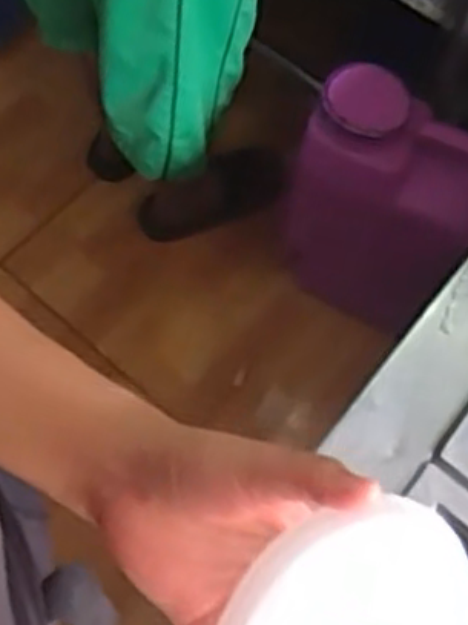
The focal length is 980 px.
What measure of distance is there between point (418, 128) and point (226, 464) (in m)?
0.938

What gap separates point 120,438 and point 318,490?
0.317ft

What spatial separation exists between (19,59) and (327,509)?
57.05 inches

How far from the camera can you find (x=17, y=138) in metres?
1.712

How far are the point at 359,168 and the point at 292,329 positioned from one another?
0.397 m

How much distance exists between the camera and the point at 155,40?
1122 millimetres

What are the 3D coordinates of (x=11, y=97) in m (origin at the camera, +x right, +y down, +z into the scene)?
(-0.395, -0.380, 1.697)

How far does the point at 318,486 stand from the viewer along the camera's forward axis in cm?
36.1

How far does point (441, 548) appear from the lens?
38.5cm

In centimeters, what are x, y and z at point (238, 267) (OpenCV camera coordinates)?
(0.8, -7.5, 162.8)

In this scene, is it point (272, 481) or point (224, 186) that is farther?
point (224, 186)

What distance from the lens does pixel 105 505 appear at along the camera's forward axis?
414mm

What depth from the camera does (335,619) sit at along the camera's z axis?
37.5 centimetres

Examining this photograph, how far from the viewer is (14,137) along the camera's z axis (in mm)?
1716

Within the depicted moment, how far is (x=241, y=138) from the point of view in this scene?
1750 mm

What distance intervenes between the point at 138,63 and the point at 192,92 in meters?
0.079

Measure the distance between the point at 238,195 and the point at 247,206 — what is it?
0.025 metres

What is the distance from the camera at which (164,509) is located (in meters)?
0.408

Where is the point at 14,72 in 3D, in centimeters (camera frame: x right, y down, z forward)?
(-38.5, -41.8, 167.1)
